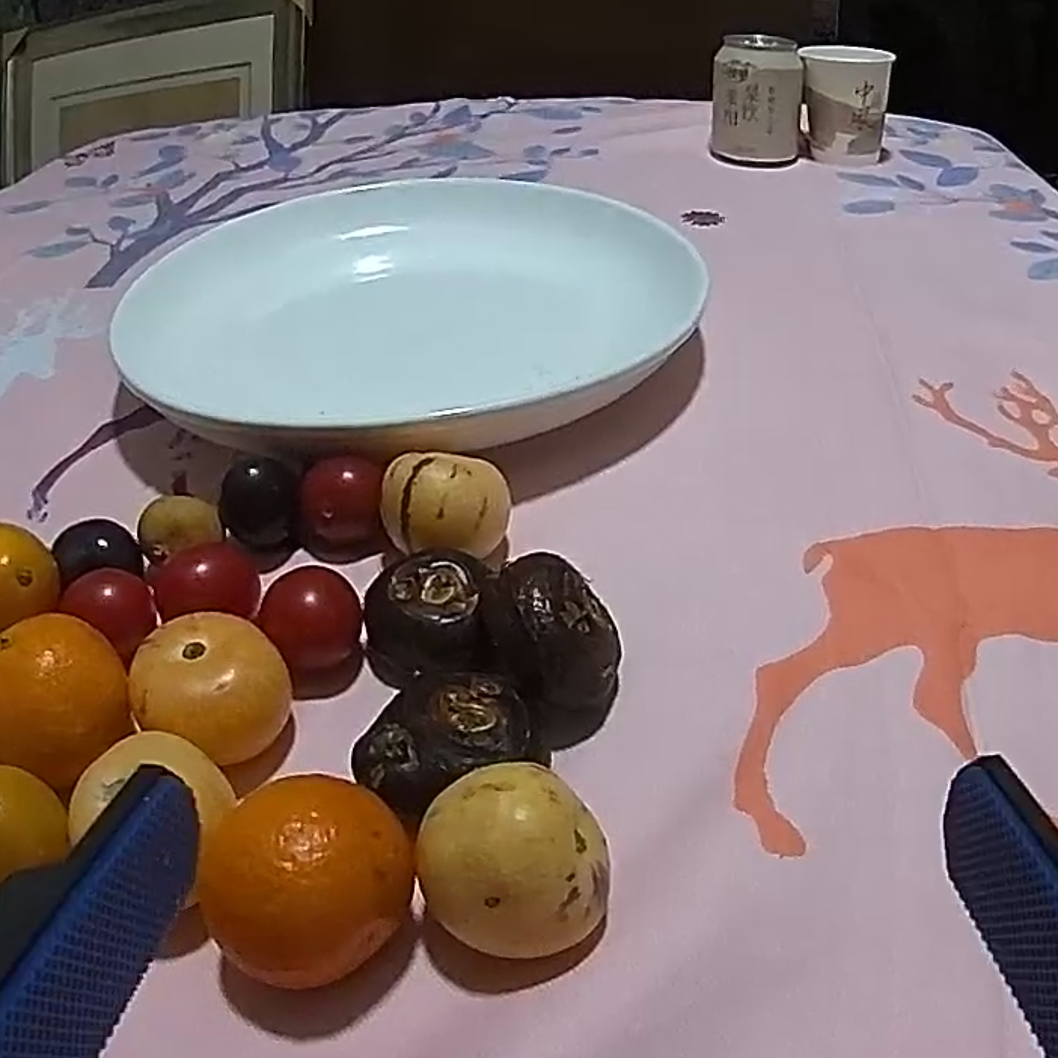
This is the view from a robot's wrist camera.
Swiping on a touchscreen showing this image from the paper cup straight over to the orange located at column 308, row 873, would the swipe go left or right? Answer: left
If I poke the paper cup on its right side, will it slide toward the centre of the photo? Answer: yes
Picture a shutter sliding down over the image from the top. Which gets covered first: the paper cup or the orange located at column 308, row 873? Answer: the paper cup
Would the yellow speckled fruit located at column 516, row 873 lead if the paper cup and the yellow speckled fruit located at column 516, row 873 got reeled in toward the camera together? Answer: yes
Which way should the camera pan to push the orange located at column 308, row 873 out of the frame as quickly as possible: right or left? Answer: right
